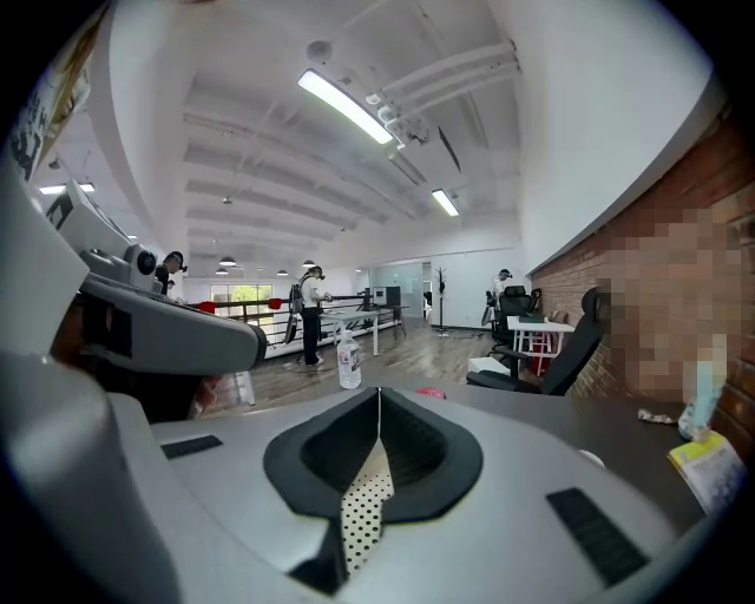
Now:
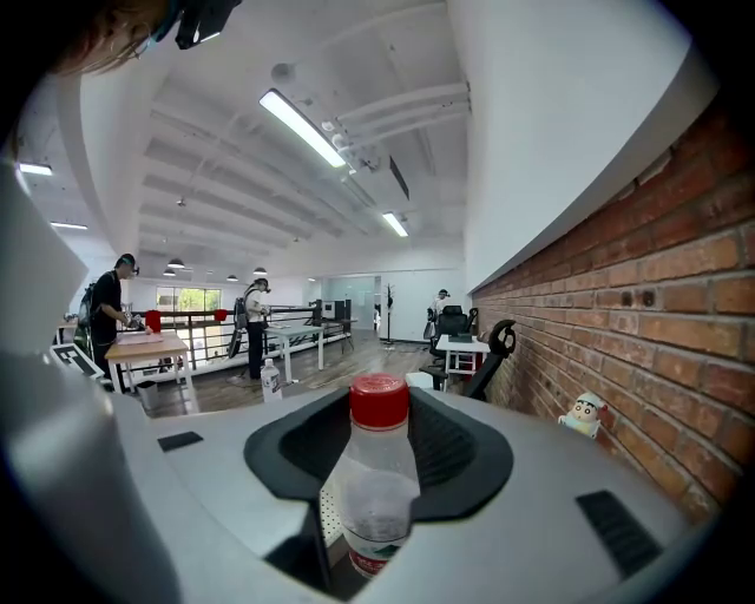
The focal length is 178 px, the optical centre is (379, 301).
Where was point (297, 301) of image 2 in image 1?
[346, 291]
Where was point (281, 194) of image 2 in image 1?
[324, 184]
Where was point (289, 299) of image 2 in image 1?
[338, 289]
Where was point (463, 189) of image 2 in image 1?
[515, 158]
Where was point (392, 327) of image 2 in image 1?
[444, 313]
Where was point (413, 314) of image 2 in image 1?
[467, 299]
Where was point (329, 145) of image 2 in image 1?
[375, 121]
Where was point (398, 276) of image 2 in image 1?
[449, 259]
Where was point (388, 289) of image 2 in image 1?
[440, 273]
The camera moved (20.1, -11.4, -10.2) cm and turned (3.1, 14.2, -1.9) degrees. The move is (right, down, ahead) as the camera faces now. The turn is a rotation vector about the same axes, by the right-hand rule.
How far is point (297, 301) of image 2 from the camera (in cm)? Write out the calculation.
Match in image 1: (346, 291)
Lens distortion: small
With the camera's turn undone = (346, 291) rotated by (-3.1, -14.2, 1.9) degrees = (297, 298)
Parallax in y = 298 − 301 = -3 px, too small to triangulate
Depth by eye ≈ 547.4 cm
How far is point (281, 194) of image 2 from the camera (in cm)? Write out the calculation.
Match in image 1: (324, 184)
Lens distortion: too large to triangulate
Depth by eye ≈ 345.0 cm
